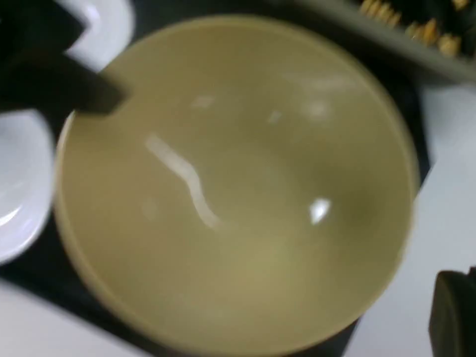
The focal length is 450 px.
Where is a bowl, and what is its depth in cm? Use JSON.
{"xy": [234, 183], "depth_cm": 36.1}
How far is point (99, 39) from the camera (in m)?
0.359
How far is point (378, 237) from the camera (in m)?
0.303
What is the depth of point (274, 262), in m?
0.340
